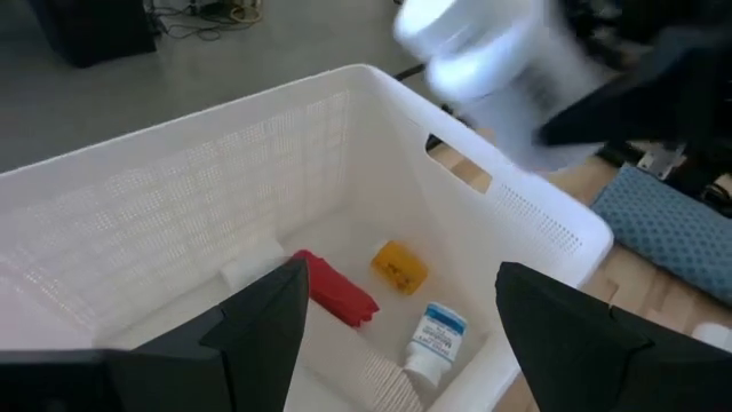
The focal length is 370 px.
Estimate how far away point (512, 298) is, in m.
0.095
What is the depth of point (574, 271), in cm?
28.1
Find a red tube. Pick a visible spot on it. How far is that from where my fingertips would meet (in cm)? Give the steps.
Where the fingertips would meet: at (403, 274), depth ≈ 11.0 cm
Red tube: at (337, 290), depth ≈ 40.4 cm
Forward = object depth - fingertip depth = 40.4 - 11.0 = 29.4 cm
Right of the fingertips ≈ -4.4 cm
Down from the fingertips ≈ 6.8 cm
Distance = sqrt(forward^2 + right^2 + down^2) = sqrt(29.4^2 + (-4.4)^2 + 6.8^2) = 30.5 cm
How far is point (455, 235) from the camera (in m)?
0.399
